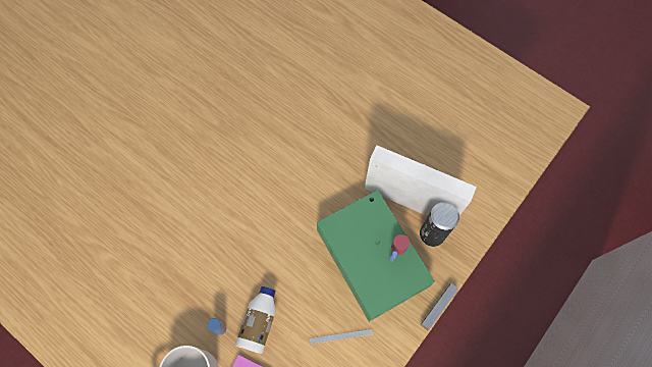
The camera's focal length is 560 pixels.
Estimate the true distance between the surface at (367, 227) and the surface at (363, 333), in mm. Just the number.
203
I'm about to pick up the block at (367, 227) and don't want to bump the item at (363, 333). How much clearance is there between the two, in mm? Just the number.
14
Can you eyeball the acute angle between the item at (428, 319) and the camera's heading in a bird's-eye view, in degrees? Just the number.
38
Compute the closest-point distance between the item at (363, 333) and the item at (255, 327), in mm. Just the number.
78
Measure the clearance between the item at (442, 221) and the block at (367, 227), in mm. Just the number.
38
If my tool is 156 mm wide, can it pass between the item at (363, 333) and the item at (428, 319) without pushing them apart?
no
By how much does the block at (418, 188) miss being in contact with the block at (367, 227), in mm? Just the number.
13
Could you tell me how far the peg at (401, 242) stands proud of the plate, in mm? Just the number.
36
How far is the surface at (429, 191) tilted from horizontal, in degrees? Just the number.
90
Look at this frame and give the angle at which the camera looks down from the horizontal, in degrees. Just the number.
70
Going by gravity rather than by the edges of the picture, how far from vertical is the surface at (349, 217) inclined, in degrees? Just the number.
90
